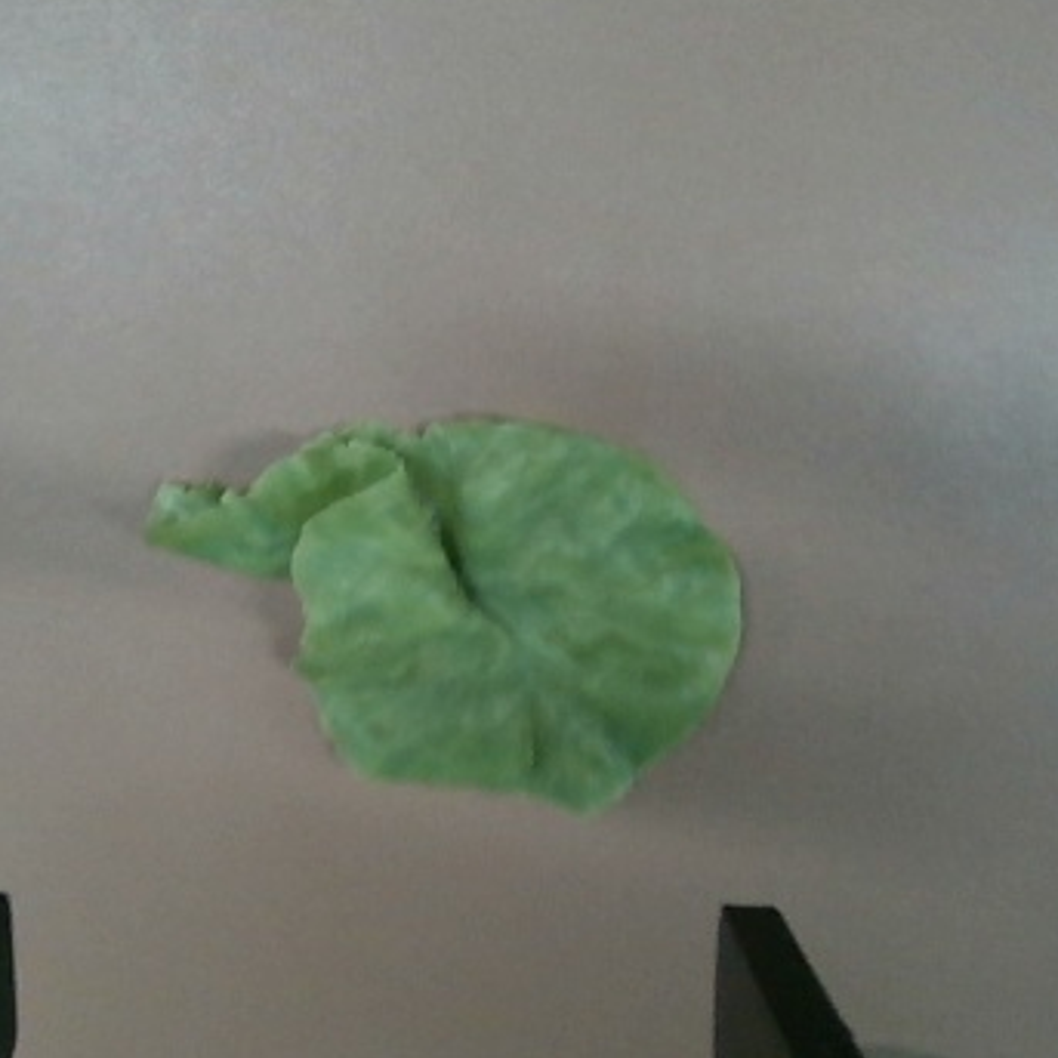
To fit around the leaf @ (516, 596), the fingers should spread 9.6 cm.
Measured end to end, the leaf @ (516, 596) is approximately 13.6 cm.
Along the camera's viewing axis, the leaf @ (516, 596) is 30.9 cm out.
